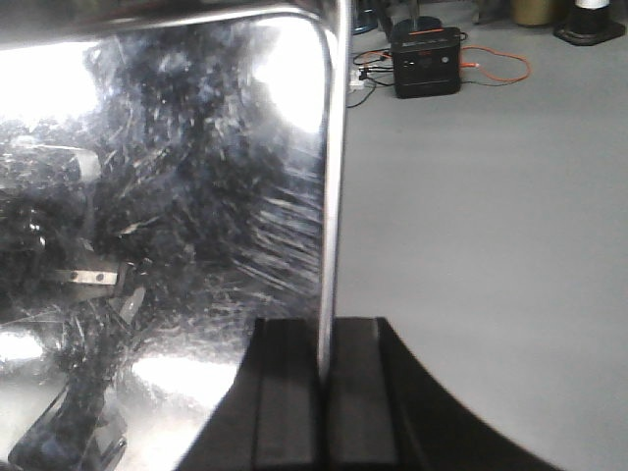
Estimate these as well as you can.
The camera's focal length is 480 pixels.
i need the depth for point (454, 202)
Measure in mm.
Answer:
Point (454, 202) sits about 1141 mm away.
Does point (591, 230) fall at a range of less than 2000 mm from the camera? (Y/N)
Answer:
Y.
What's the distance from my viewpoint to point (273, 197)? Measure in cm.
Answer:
Approximately 14.7 cm.
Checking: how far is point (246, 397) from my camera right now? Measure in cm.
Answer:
About 9.0 cm from the camera.
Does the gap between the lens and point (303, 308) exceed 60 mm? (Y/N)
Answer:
Y.
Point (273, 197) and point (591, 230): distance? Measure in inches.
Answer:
Just about 46.3 in.
